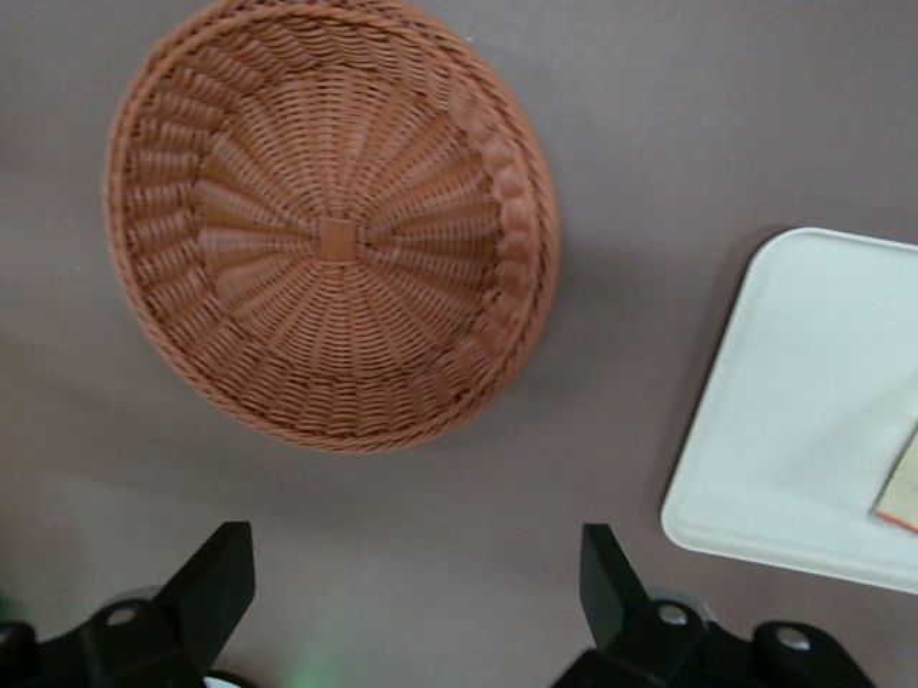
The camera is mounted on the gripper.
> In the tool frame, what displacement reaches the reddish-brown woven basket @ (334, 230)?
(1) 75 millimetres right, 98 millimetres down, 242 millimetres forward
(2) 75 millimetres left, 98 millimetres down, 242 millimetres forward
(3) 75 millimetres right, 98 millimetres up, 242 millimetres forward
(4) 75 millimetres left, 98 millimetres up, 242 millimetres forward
4
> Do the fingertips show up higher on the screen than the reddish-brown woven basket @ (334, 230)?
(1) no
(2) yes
1
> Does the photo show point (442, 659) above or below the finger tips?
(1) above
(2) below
2
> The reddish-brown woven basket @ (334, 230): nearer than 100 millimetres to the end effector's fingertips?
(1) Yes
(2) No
2
